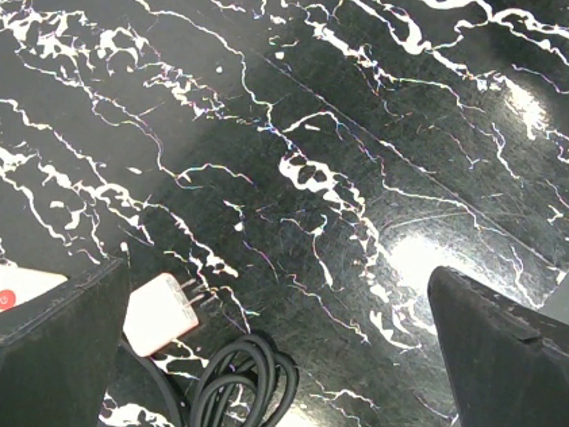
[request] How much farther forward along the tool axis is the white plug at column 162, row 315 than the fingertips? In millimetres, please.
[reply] about 94 millimetres
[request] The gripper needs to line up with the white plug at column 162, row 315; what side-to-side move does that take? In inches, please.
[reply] 3.2 inches left
